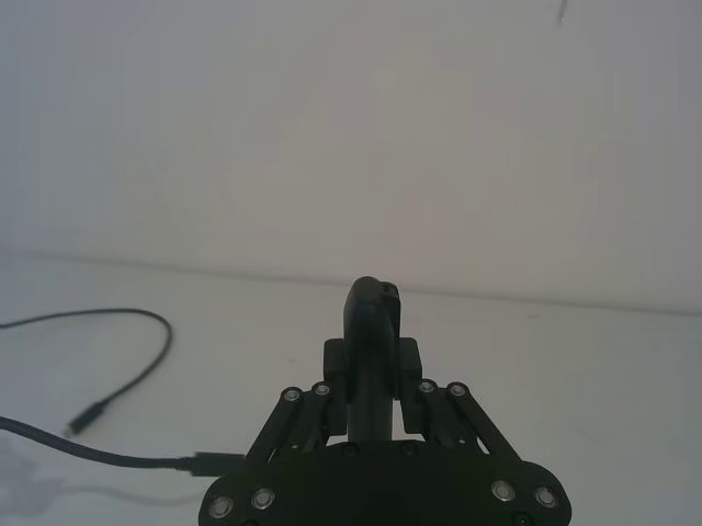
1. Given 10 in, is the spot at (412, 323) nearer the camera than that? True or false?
False
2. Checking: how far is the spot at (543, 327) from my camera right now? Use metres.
Around 0.468 m.
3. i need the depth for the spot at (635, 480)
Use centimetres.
Around 29.5 cm.
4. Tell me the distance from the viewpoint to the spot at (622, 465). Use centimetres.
About 30.6 cm from the camera.
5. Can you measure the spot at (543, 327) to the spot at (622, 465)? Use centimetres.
17.9 cm
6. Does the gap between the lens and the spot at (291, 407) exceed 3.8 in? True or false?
True
